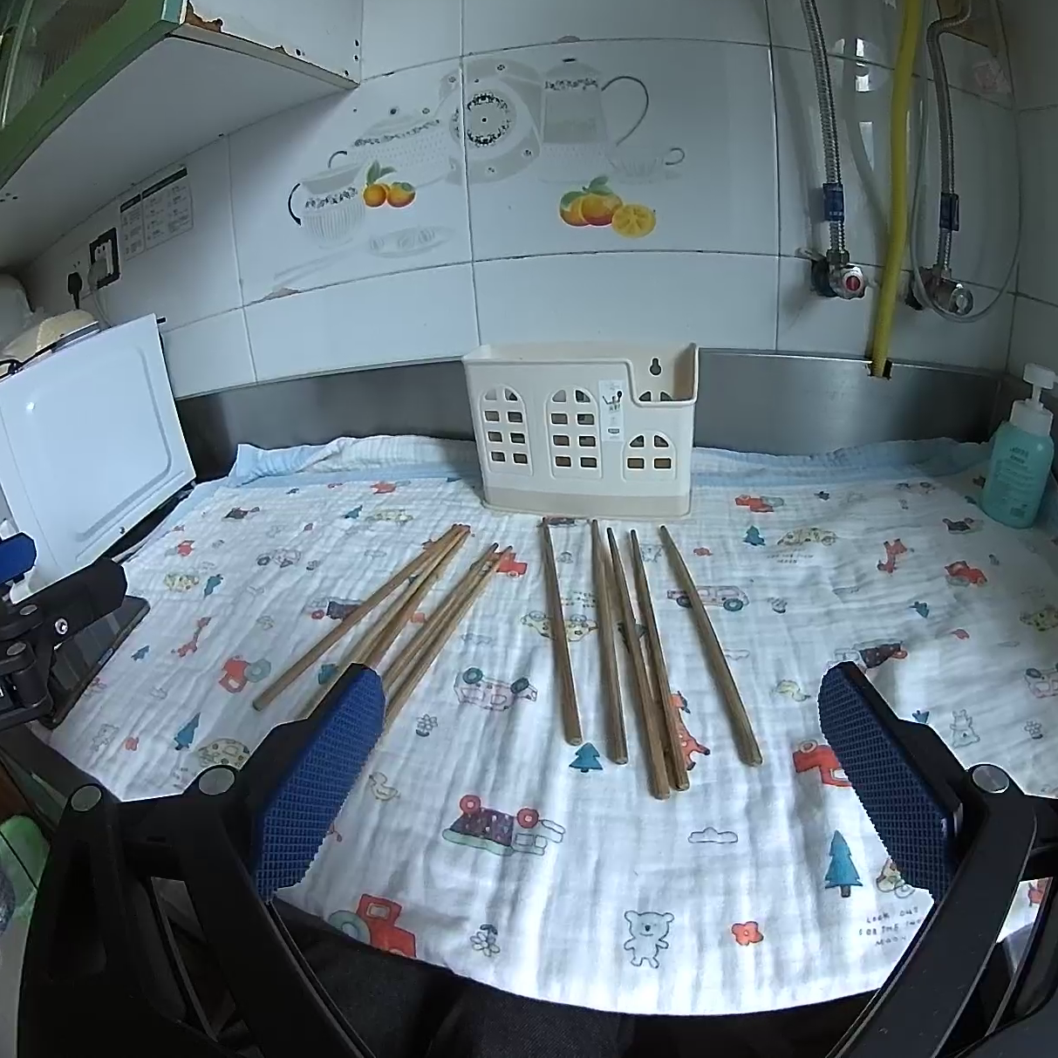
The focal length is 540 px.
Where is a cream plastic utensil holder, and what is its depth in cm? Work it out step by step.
Pixel: (581, 430)
Opposite edges: (474, 430), (692, 430)
Apparent size = 692 - 474 = 218 px
True size ≈ 18.7 cm
Distance from the camera = focal length · true size / apparent size = 540 · 18.7 / 218 = 46.3 cm
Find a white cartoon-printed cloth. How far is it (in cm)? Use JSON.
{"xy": [494, 851], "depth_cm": 20.7}
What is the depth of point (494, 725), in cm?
27.7
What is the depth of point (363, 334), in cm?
57.0
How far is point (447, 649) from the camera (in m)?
0.331
